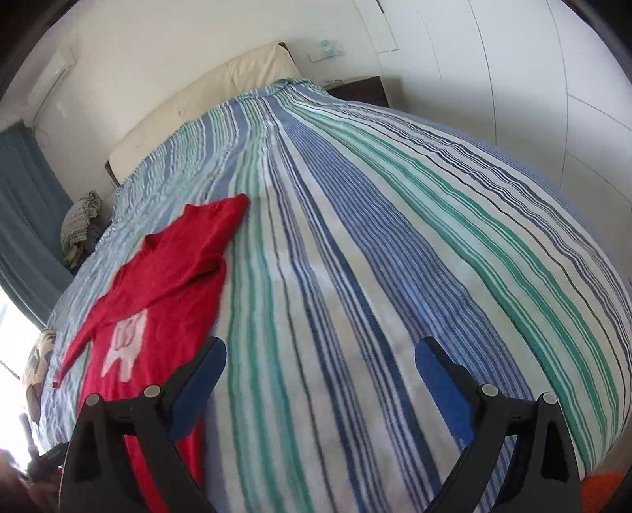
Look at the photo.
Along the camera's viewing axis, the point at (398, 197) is 0.24 m out.
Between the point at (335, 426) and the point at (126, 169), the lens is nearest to the point at (335, 426).
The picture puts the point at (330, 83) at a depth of 1.28 m.
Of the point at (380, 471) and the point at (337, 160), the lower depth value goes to the point at (380, 471).
